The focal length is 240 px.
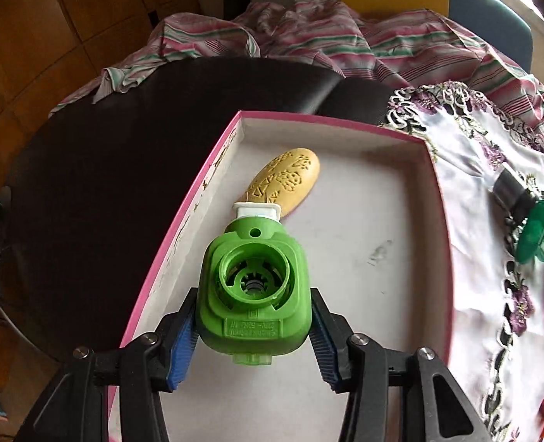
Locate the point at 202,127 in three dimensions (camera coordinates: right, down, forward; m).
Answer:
(-0.084, -0.116, 0.268)

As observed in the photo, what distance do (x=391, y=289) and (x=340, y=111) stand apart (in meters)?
0.22

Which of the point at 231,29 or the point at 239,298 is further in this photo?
the point at 231,29

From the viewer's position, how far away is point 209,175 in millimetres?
185

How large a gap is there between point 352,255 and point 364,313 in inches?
1.66

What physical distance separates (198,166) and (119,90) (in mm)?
388

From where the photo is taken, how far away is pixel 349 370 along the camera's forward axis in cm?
6.4

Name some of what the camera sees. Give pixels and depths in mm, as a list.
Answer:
- pink-rimmed white tray (340,127): 202 mm

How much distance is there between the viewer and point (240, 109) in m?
0.28

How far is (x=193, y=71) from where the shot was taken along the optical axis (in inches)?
15.14

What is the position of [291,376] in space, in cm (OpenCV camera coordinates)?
(1.3, 9.4, 12.1)

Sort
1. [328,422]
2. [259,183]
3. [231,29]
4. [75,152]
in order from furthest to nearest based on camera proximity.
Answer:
[231,29] → [75,152] → [259,183] → [328,422]

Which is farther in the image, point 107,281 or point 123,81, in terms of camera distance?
point 123,81

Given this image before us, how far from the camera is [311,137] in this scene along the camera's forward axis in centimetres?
21.5

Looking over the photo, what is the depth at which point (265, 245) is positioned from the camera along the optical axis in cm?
9.2

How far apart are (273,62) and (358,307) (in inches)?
16.39

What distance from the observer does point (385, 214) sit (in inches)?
6.95

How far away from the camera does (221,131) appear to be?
0.851ft
